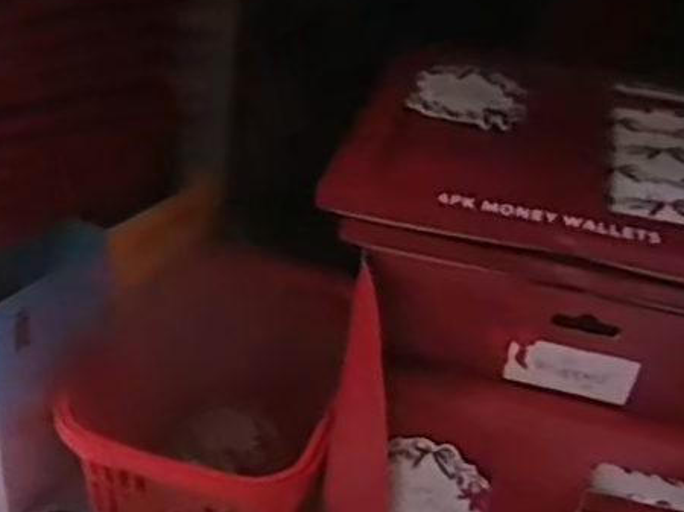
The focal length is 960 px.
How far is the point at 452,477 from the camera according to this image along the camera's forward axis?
456 mm

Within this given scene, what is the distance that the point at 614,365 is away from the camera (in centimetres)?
42.3

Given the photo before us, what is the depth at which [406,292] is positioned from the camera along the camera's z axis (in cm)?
42.6

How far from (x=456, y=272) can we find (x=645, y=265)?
0.076 metres

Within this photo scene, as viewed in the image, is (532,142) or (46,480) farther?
(46,480)

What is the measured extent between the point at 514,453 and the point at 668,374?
7.7 centimetres

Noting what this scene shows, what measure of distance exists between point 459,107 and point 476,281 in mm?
112

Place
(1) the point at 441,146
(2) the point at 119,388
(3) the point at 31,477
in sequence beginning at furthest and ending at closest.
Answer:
1. (2) the point at 119,388
2. (3) the point at 31,477
3. (1) the point at 441,146

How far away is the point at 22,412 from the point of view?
542 mm

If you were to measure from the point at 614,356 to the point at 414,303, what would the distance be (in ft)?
0.295

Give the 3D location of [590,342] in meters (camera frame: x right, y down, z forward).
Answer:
(0.108, 0.039, 0.426)

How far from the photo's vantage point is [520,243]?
0.412 meters

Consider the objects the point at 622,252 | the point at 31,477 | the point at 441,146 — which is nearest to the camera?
the point at 622,252

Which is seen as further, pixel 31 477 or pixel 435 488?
pixel 31 477

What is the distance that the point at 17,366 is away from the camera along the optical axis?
52.9 cm

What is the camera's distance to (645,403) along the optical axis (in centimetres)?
43.2

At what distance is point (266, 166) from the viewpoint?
123.8 cm

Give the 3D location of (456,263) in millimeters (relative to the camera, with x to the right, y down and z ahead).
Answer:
(49, 4, 419)

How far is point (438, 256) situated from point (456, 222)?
0.053ft

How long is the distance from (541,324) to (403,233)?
0.240 feet

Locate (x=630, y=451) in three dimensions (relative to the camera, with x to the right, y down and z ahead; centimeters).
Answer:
(13.0, 8.9, 43.5)

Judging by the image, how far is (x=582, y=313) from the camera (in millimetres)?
421
